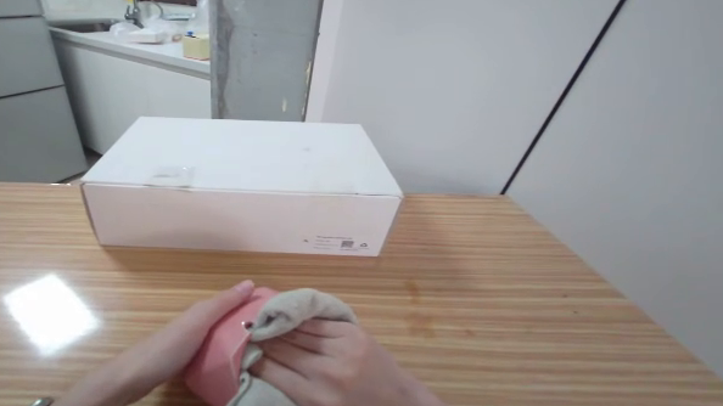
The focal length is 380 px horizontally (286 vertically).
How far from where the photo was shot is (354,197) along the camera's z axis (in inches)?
16.65

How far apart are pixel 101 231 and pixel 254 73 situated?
19.78 inches

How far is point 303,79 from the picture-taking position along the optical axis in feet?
2.155

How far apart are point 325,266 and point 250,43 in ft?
1.826

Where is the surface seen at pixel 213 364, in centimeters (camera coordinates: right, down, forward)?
(-9.8, 14.0, 26.2)

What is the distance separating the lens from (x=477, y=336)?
44.5 centimetres

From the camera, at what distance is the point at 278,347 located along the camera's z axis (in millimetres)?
283

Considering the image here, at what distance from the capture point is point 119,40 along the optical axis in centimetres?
98.0

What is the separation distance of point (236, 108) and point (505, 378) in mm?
715

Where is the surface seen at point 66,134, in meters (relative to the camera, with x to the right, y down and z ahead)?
(-1.245, -0.365, 1.341)

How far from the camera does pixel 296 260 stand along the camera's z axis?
48.3cm

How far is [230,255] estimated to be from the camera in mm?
463

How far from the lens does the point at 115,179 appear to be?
358 millimetres

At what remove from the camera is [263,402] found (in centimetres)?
24.7

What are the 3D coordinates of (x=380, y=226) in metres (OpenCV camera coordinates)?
(0.019, 0.033, 0.464)

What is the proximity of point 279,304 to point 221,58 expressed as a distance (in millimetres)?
698

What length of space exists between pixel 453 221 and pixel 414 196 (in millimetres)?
80
